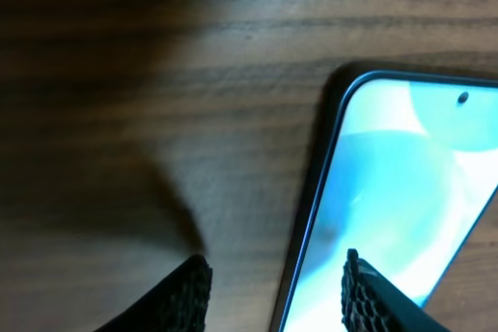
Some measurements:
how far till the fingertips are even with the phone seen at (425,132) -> approximately 1.4 cm
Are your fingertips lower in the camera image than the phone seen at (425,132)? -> yep
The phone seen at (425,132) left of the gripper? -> nope
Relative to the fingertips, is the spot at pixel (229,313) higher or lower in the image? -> lower
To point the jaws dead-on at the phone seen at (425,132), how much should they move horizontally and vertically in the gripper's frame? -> right: 4.3 cm / up: 4.0 cm
